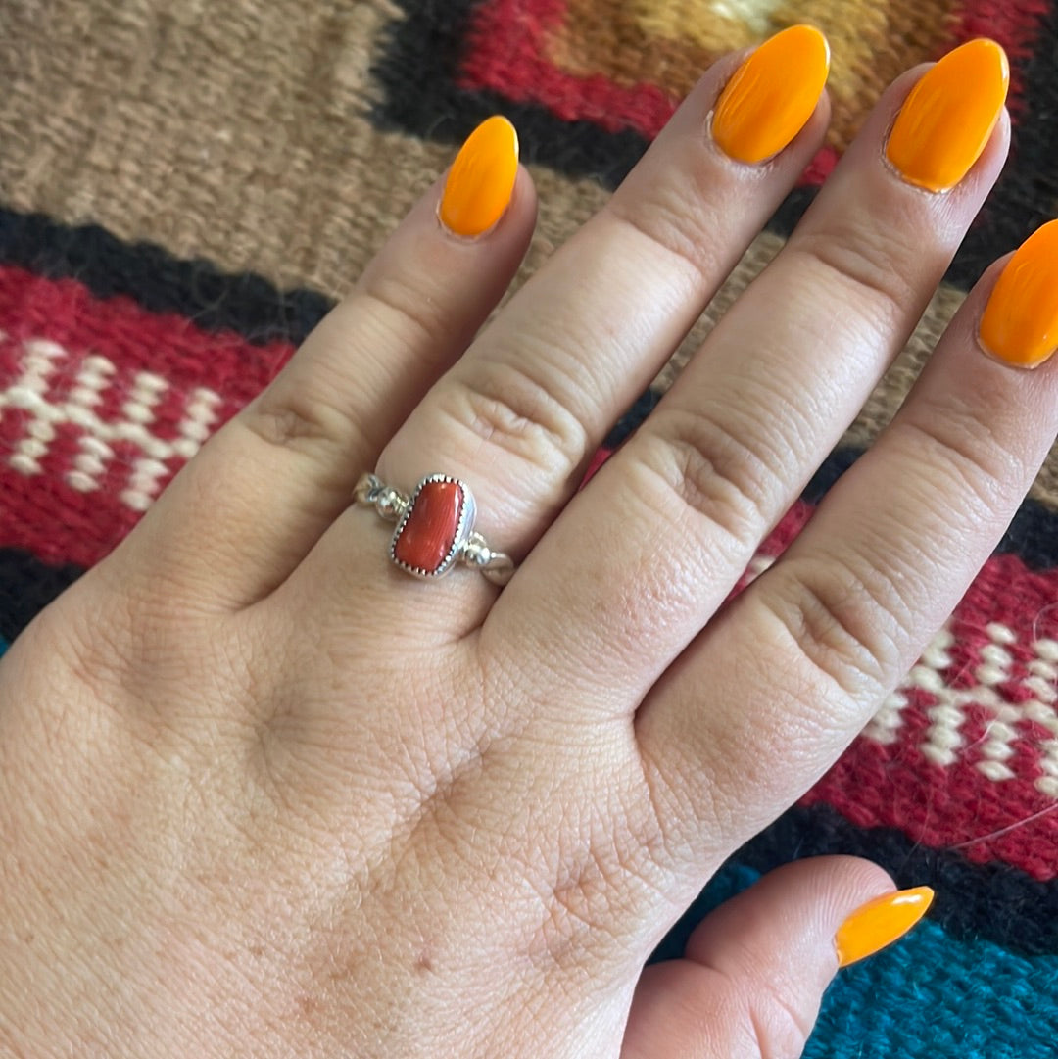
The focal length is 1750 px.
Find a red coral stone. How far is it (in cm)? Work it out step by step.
Location: (430, 526)
Endpoints: (413, 566), (451, 482)
Span in pixels = √((451 - 413)² + (566 - 482)²) = 92 px
Actual span ≈ 1.0 cm
Depth = focal length · actual span / span in pixels = 1750 · 1.0 / 92 = 19.0 cm
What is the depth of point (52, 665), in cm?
20.7
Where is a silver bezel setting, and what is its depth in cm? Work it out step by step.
Location: (459, 528)
Endpoints: (413, 576), (462, 481)
Span in pixels = √((462 - 413)² + (576 - 481)²) = 107 px
Actual span ≈ 1.2 cm
Depth = focal length · actual span / span in pixels = 1750 · 1.2 / 107 = 19.6 cm
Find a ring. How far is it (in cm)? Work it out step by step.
Location: (433, 527)
Endpoints: (360, 481), (509, 576)
Span in pixels = √((509 - 360)² + (576 - 481)²) = 177 px
Actual span ≈ 2.0 cm
Depth = focal length · actual span / span in pixels = 1750 · 2.0 / 177 = 19.8 cm
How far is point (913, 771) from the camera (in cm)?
23.5
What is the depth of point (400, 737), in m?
0.20
